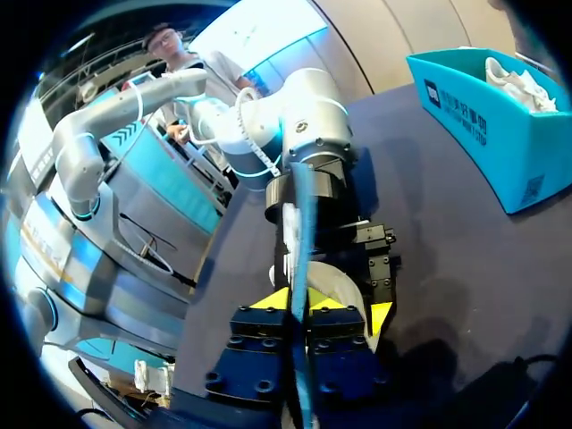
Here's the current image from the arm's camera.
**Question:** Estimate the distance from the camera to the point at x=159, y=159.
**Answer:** 175.2 cm

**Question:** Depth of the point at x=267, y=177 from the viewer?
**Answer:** 33.4 cm

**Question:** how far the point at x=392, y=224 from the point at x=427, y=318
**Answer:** 13.3 cm

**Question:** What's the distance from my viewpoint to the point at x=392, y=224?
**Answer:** 23.3 cm

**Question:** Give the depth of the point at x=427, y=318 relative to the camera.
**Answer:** 14.0 cm

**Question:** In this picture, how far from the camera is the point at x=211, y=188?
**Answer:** 165.2 cm

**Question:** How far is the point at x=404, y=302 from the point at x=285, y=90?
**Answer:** 32.9 cm

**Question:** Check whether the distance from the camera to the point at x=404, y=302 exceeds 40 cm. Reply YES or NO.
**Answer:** NO

